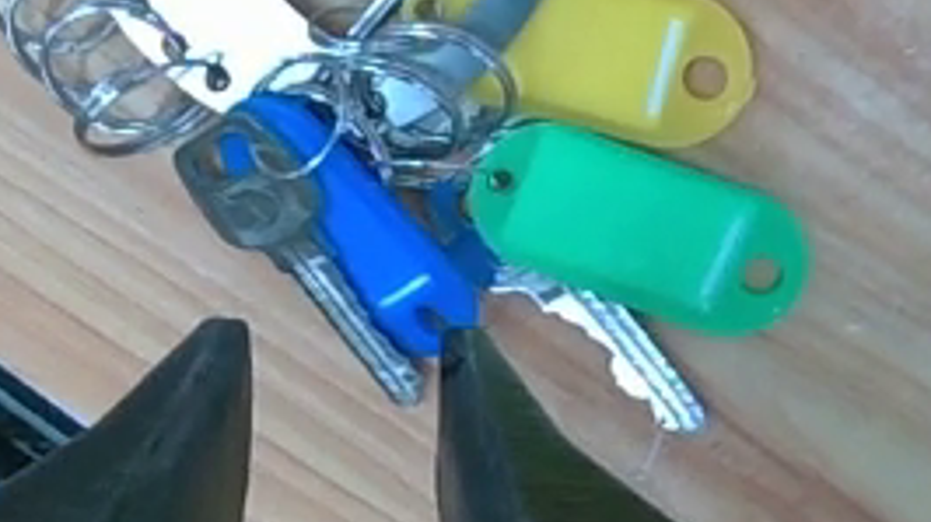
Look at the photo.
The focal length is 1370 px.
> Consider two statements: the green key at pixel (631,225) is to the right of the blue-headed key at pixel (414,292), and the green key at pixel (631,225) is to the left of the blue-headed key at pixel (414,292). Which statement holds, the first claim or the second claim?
the first claim
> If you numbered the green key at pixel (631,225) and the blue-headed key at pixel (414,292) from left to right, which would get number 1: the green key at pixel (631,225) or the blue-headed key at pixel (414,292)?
the blue-headed key
